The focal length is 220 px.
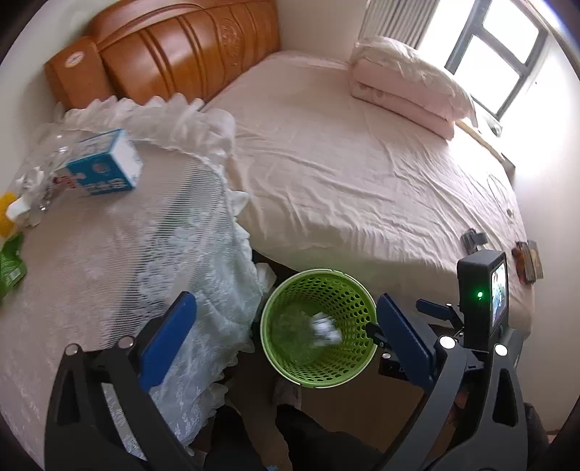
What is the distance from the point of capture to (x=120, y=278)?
169 mm

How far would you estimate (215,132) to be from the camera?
257 mm

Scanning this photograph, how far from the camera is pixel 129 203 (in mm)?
203

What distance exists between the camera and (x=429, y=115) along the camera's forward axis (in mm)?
874

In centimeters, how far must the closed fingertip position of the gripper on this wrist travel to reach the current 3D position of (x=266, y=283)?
46.5

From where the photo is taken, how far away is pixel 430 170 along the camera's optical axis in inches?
30.68

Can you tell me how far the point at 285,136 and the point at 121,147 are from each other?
63.7 cm

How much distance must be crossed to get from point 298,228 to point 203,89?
27.47 inches

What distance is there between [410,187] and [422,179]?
0.101 metres

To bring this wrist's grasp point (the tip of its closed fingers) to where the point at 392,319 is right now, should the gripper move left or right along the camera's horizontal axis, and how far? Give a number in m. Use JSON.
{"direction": "right", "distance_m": 0.051}

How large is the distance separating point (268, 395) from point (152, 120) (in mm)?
1024

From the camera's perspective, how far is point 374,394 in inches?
32.28

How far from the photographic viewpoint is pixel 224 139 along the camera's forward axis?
10.48 inches

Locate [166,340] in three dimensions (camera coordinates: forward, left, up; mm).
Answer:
(82, 54, -47)

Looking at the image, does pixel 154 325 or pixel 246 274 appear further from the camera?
pixel 246 274

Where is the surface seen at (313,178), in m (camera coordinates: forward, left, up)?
(0.656, -0.082, 0.176)

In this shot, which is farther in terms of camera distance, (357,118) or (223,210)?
(357,118)

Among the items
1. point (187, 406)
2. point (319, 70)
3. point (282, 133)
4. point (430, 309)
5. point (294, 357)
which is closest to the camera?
point (430, 309)

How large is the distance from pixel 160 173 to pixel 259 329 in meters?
0.602

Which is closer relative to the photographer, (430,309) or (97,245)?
(97,245)

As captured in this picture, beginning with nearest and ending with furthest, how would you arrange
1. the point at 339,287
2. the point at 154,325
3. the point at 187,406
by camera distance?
the point at 154,325 < the point at 187,406 < the point at 339,287

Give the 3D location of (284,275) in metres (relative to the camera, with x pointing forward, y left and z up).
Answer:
(0.685, 0.006, -0.122)

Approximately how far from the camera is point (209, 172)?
0.252 meters

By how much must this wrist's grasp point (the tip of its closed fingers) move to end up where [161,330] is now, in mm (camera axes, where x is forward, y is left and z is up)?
(-51, 53, -6)

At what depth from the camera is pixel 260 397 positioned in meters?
0.784

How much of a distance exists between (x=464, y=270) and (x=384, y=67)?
3.464ft

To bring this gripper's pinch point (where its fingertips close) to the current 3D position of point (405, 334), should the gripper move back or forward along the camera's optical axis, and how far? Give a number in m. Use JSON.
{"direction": "back", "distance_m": 0.052}
